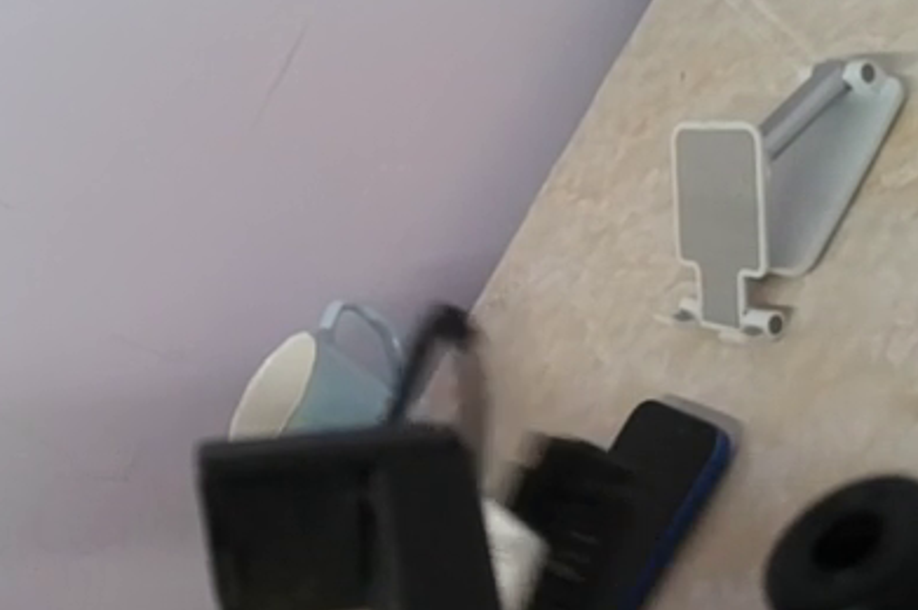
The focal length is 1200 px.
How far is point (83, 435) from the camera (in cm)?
73.3
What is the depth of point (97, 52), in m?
0.68
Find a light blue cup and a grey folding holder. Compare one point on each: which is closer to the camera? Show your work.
Light blue cup: at (306, 385), depth: about 67.0 cm
Grey folding holder: at (787, 209), depth: about 53.9 cm
Compare the depths: 53.9 < 67.0
Closer: grey folding holder
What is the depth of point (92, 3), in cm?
67.5
